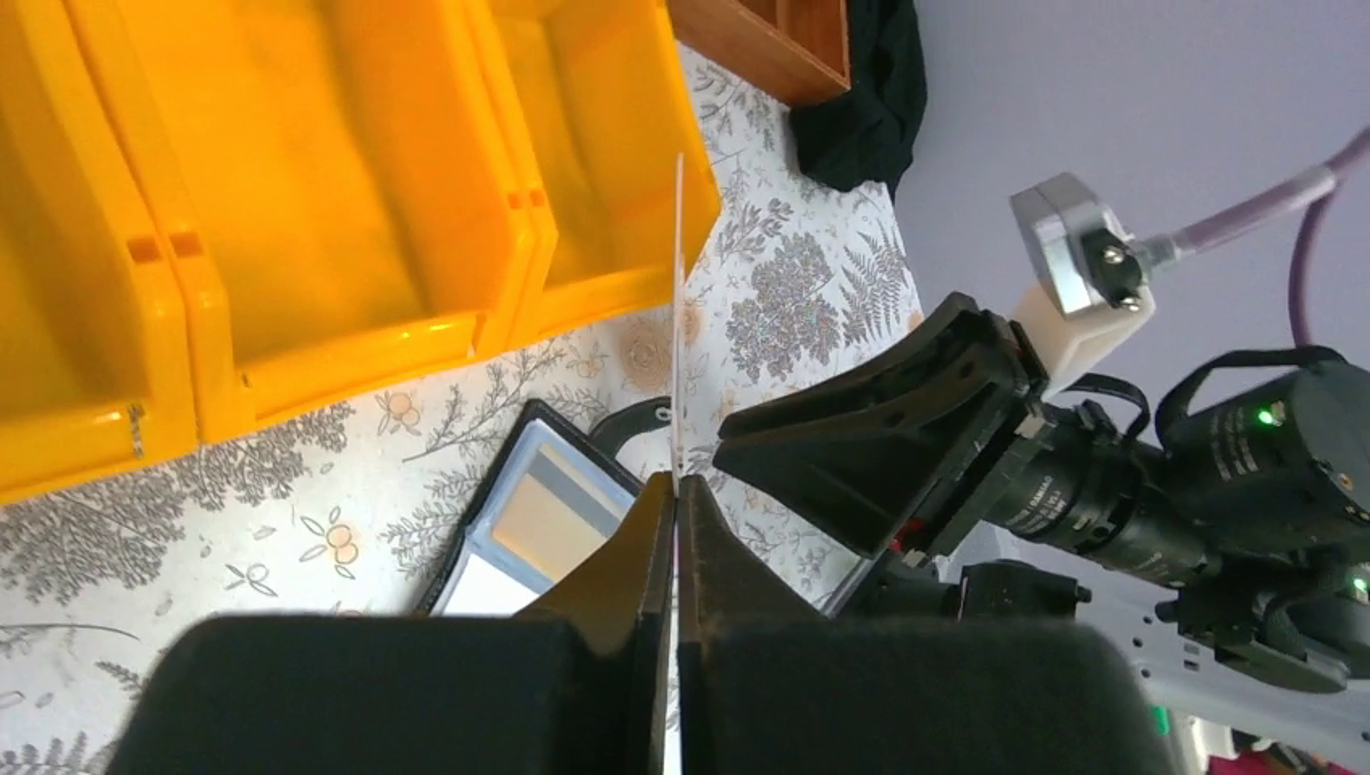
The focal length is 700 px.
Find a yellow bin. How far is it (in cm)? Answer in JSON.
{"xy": [359, 234], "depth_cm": 30.1}
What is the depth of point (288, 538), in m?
0.272
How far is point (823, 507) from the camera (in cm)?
30.4
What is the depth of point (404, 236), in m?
0.313
